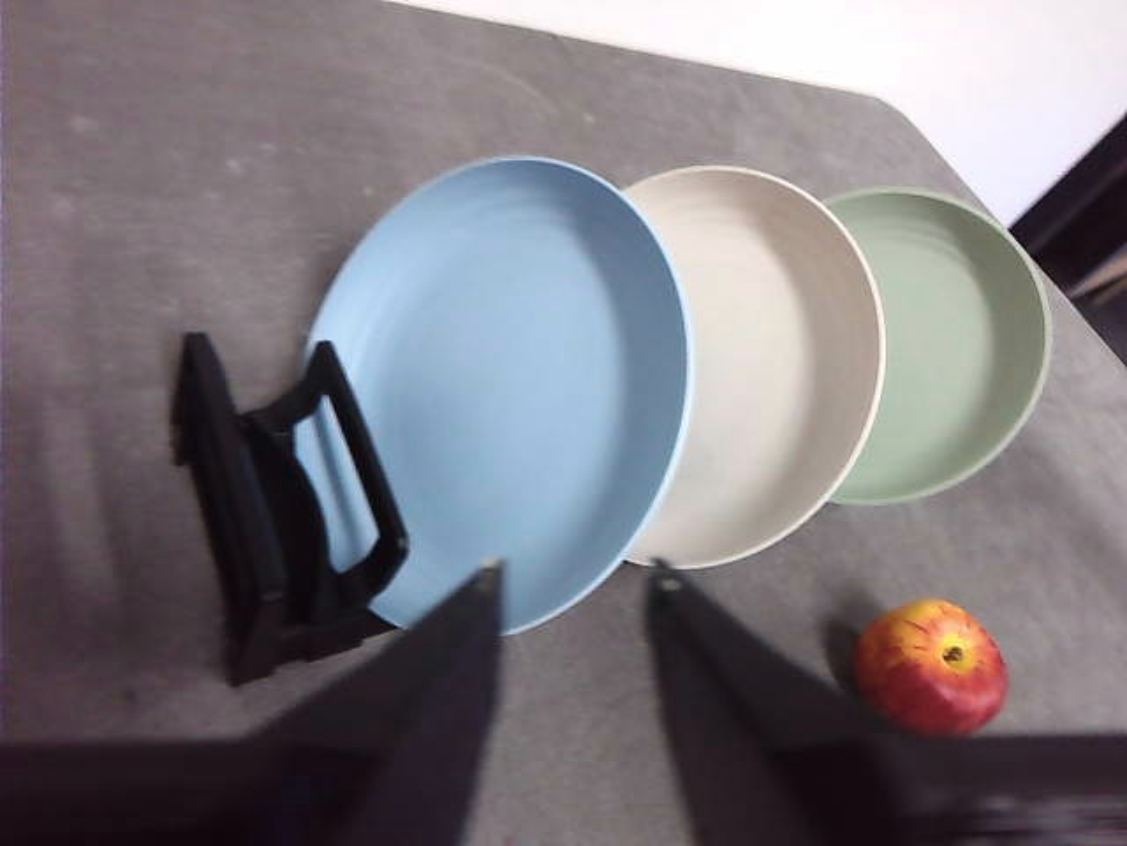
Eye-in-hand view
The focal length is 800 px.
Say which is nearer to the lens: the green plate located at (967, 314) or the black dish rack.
the black dish rack
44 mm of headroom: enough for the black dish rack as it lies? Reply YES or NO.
NO
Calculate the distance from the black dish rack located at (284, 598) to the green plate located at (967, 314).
423 mm
